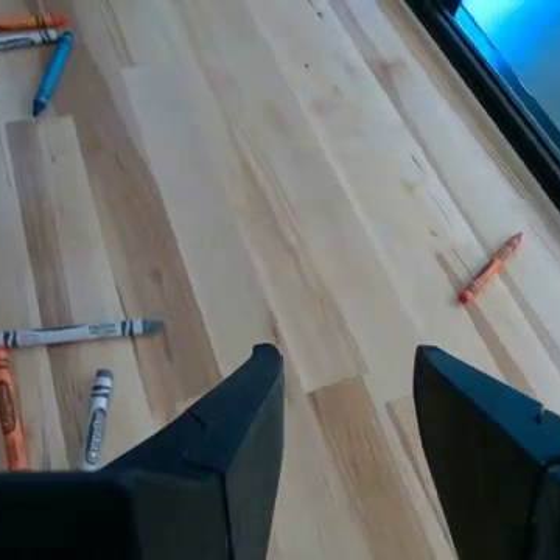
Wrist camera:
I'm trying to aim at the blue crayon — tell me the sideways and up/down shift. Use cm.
20.4 cm left and 7.4 cm up, then it's aligned.
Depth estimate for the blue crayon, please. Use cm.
About 37.9 cm.
